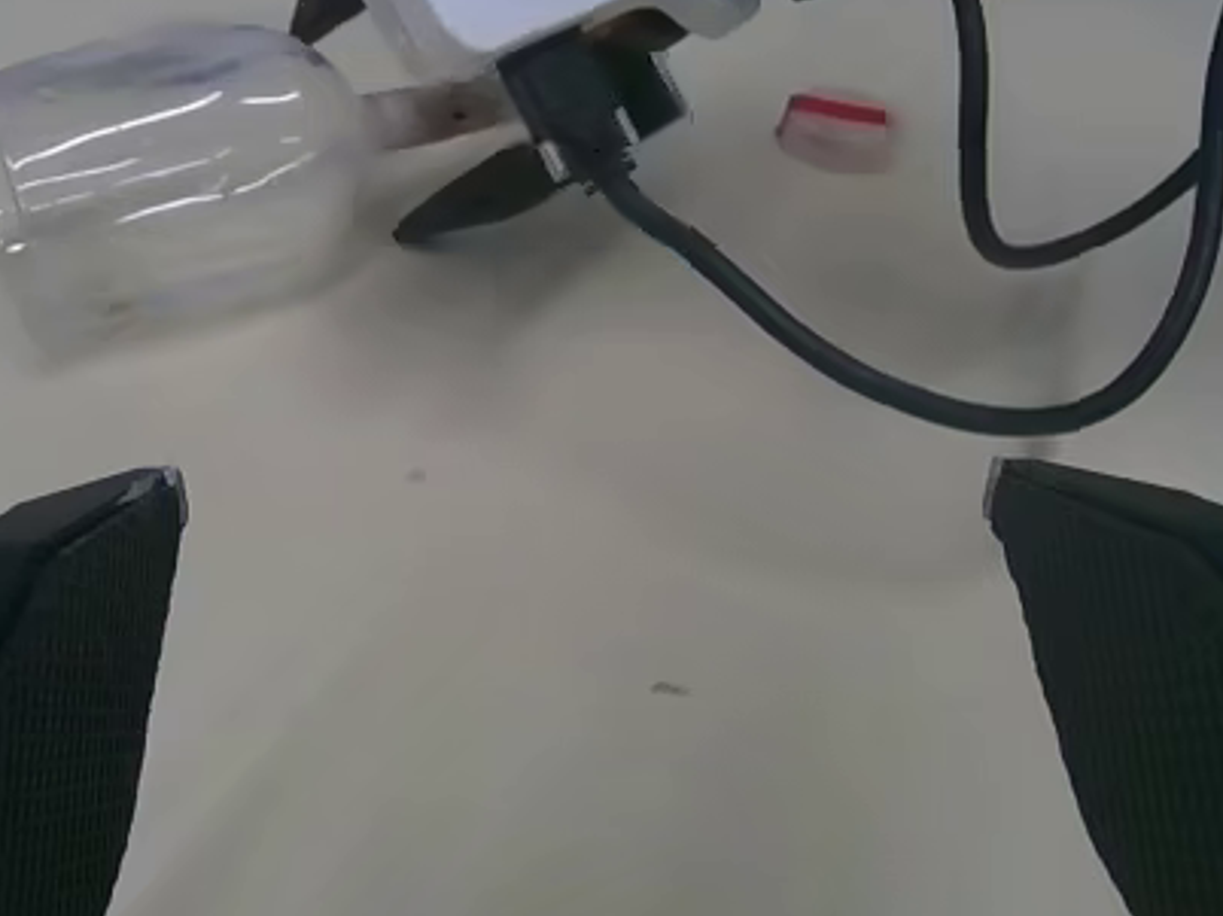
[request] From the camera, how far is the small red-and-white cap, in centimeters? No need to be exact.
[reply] 40
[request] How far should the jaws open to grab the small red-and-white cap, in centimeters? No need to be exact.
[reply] 4
